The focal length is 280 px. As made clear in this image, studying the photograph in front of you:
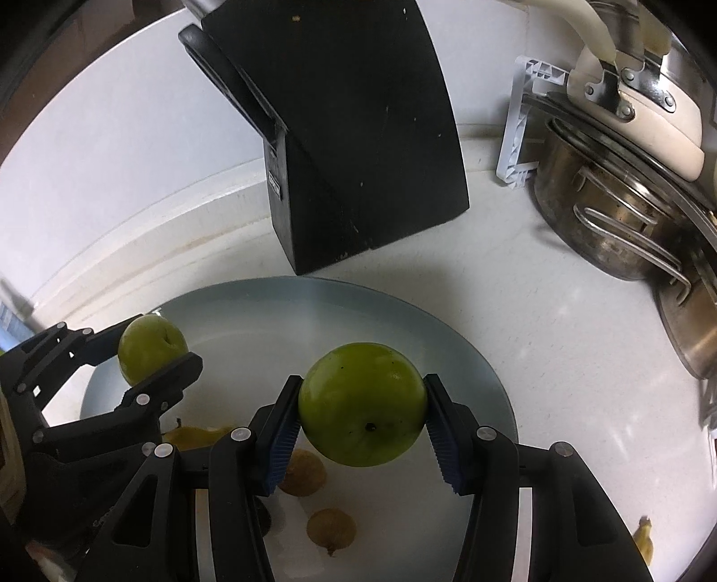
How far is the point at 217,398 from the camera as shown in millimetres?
154

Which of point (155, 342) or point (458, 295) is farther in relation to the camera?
point (458, 295)

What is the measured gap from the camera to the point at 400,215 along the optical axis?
8.18 inches

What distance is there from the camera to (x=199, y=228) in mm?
242

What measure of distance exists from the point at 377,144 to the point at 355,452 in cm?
16.5

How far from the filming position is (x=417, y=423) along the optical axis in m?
0.092

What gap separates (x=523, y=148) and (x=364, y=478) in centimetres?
33.9

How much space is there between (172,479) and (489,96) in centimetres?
40.3

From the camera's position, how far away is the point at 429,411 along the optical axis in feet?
0.319

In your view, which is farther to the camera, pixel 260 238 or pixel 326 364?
pixel 260 238

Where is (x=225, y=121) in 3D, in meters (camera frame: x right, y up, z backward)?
(-0.122, 0.167, -0.182)

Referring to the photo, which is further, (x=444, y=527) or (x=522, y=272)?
(x=522, y=272)

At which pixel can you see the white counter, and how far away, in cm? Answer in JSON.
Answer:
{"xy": [560, 340], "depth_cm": 16.5}

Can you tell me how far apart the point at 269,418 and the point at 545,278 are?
0.752ft

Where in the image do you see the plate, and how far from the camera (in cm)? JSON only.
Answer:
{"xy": [471, 358], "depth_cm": 13.8}

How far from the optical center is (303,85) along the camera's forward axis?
103mm

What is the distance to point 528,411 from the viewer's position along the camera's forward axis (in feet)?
0.461

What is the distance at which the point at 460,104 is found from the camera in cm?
23.8

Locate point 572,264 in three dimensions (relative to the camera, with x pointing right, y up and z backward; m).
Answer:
(0.201, 0.041, -0.207)
